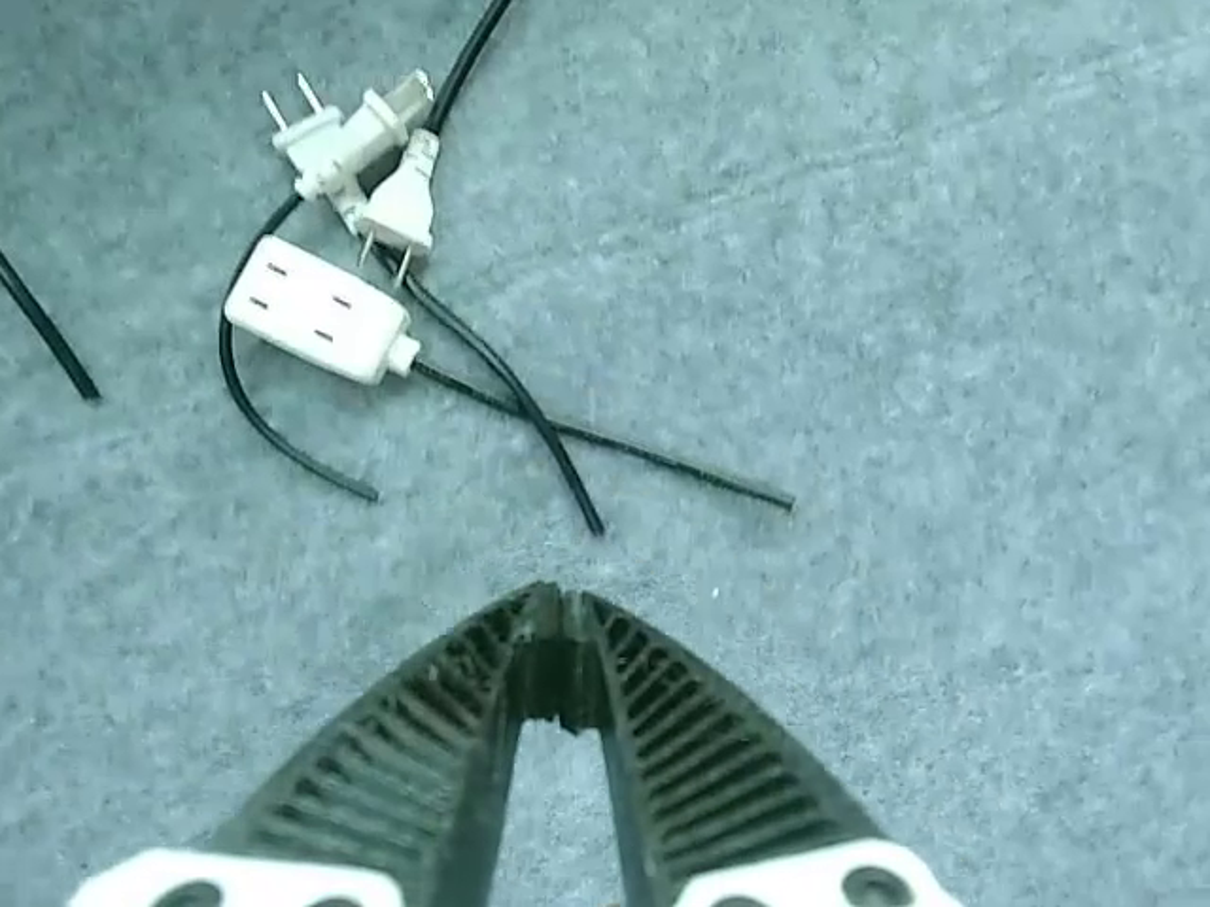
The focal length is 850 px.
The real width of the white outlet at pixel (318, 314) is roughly 3.0 cm.
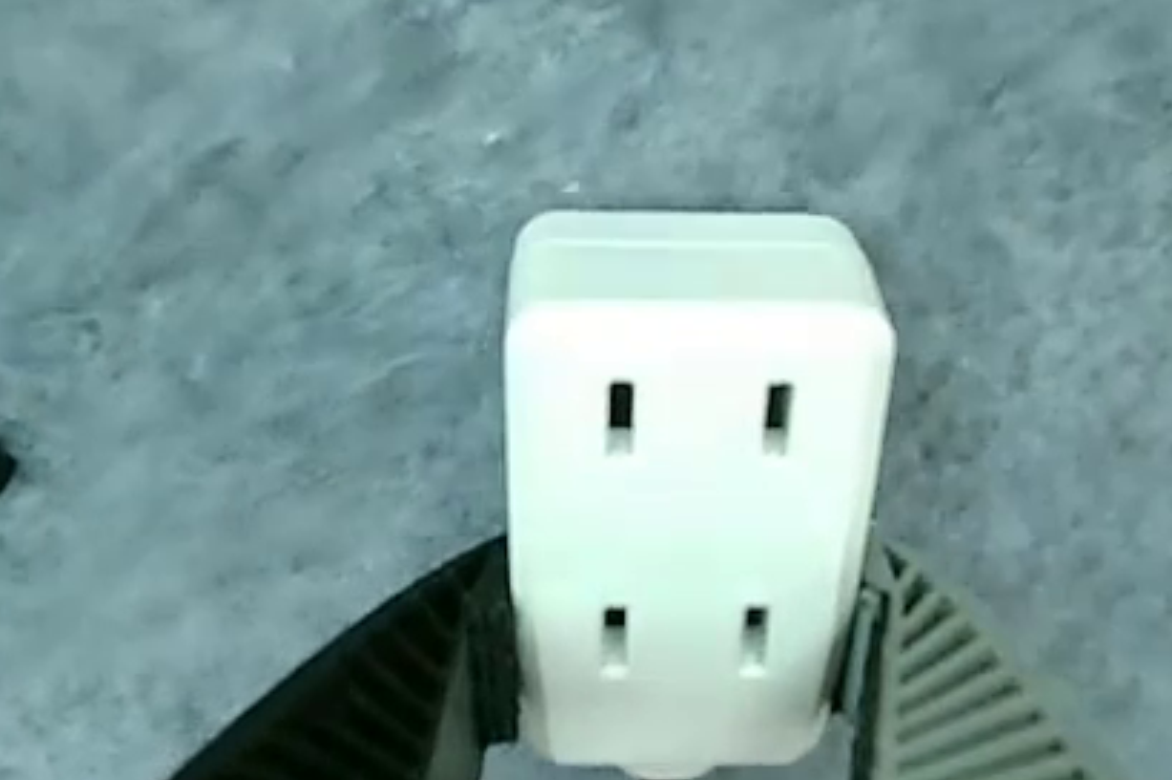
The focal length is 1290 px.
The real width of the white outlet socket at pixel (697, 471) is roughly 3.1 cm.
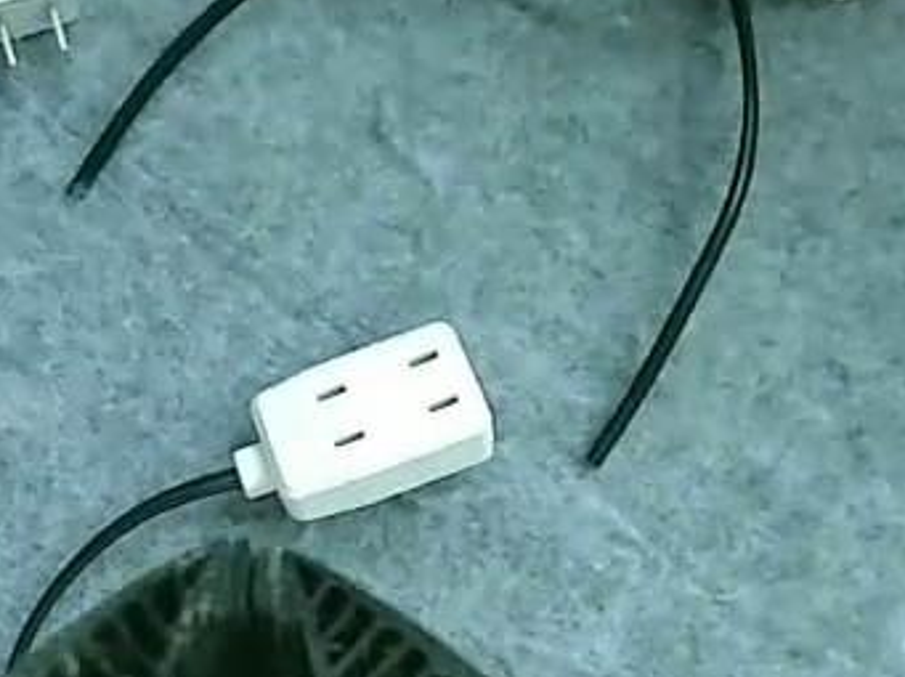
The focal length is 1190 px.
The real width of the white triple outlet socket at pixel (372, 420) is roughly 3.2 cm.
